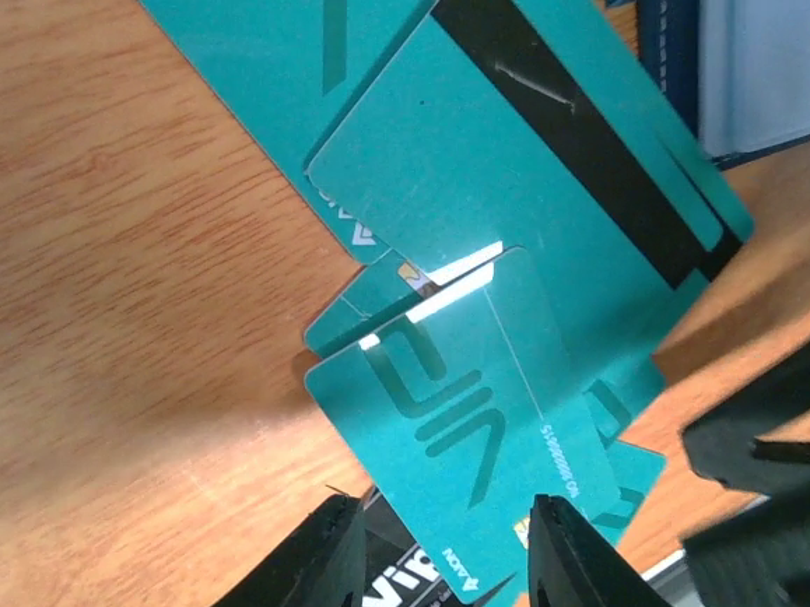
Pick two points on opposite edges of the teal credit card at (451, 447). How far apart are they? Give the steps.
True size ≈ 5.3 cm
Opposite edges: (381, 490), (571, 376)
Apparent size = √((571 - 381)² + (490 - 376)²) = 222 px
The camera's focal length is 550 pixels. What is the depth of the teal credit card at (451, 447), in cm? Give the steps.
Depth = focal length · true size / apparent size = 550 · 5.3 / 222 = 13.1 cm
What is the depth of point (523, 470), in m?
0.14
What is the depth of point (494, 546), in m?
0.15
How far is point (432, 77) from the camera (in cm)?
9.8
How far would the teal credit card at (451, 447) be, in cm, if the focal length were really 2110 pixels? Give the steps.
Depth = focal length · true size / apparent size = 2110 · 5.3 / 222 = 50.4 cm
